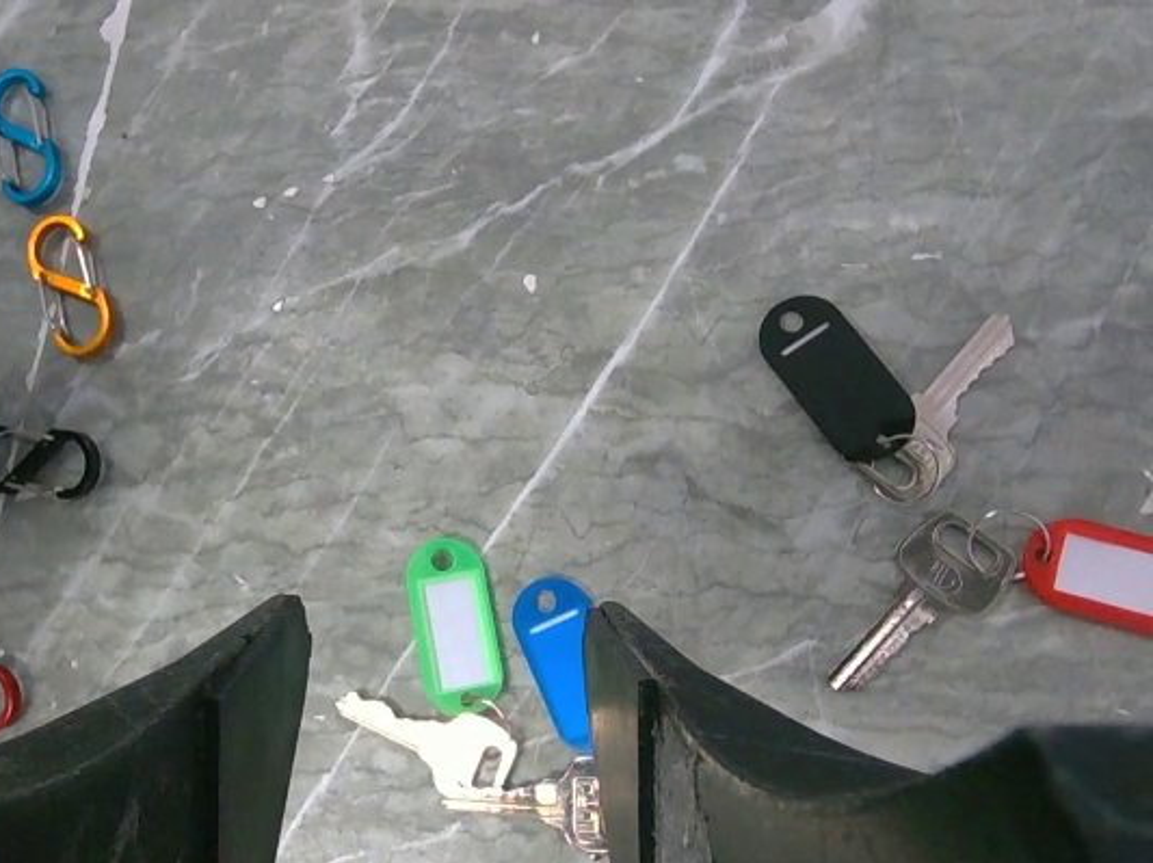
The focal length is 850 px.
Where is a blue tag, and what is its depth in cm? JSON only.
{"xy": [550, 611], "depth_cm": 23.0}
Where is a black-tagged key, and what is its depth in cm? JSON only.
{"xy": [818, 355], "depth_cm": 21.9}
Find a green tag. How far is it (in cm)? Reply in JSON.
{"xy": [448, 582], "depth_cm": 23.8}
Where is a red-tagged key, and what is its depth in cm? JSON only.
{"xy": [1093, 574], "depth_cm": 19.7}
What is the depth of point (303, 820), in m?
0.244
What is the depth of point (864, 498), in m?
0.216
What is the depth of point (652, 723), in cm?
9.3
